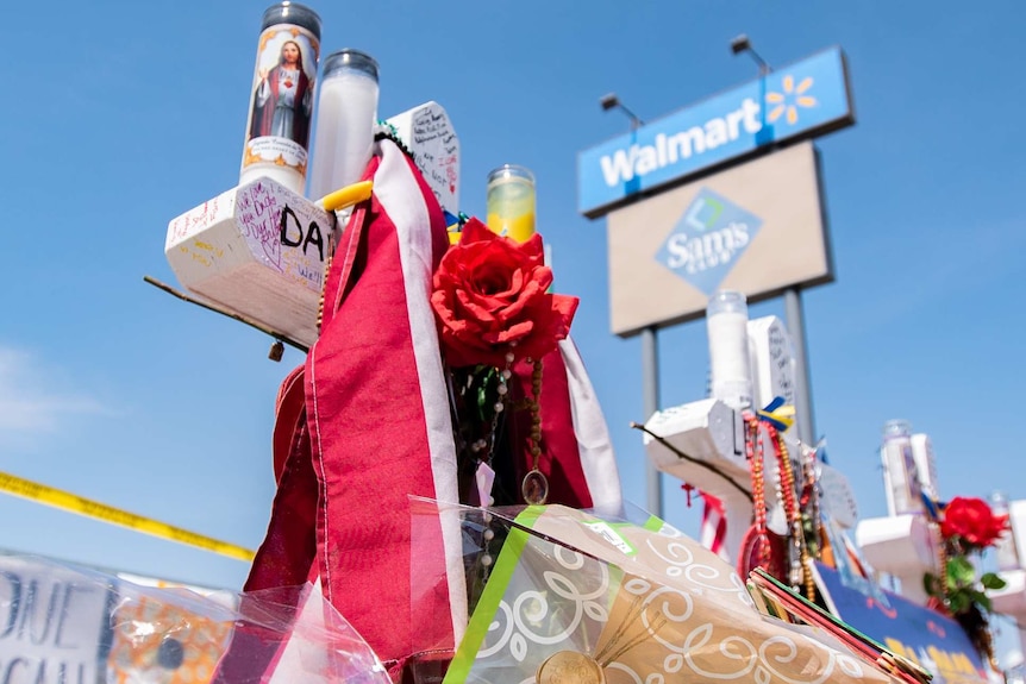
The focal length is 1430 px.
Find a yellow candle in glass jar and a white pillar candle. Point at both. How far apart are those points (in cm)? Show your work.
Yellow candle in glass jar: pixel (511, 202), depth ≈ 178.5 cm
White pillar candle: pixel (343, 121), depth ≈ 161.4 cm
Difference in the image plane ≈ 20.3 cm
Depth difference = 178.5 - 161.4 = 17.1 cm
Straight-line distance = sqrt(difference in the image plane^2 + depth difference^2) = sqrt(20.3^2 + 17.1^2) = 26.5 cm
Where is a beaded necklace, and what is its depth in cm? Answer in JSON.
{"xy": [792, 516], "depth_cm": 224.2}
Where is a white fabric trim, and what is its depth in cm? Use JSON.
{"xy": [424, 351], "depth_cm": 141.5}
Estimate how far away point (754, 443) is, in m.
2.242
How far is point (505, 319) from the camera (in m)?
1.433
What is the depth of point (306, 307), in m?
1.550
